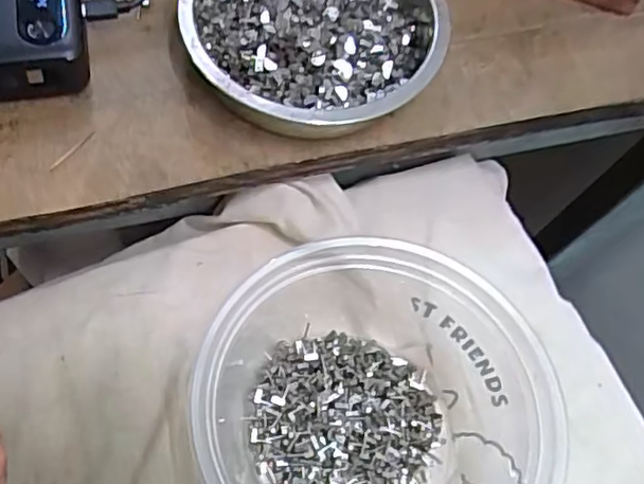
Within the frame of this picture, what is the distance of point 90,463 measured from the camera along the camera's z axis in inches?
9.58

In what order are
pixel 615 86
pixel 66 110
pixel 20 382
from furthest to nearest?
pixel 615 86, pixel 66 110, pixel 20 382

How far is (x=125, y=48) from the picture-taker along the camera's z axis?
32.2cm

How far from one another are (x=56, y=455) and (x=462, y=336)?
0.645ft

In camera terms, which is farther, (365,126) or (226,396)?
(365,126)

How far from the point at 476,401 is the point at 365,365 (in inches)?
2.26

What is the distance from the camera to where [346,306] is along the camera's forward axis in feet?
1.001

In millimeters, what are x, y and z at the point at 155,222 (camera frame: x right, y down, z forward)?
(-95, -10, 349)

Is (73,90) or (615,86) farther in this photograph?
(615,86)

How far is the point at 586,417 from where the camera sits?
305 mm

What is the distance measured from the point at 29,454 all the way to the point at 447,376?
0.193 meters

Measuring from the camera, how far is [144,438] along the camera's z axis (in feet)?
0.825

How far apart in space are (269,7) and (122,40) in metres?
0.079

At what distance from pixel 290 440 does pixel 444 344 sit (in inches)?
3.69

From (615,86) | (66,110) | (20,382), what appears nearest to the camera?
(20,382)

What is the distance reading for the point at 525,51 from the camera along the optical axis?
1.182ft

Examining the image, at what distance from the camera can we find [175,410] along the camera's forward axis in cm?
25.9

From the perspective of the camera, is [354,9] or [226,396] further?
[354,9]

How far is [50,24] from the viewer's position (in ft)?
0.941

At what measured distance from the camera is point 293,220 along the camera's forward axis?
314 mm

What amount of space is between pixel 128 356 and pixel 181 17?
156 mm

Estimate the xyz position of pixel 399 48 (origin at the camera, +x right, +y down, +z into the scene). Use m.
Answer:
(0.035, -0.092, 0.330)

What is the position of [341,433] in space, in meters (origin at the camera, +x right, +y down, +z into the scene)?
(0.008, 0.084, 0.272)
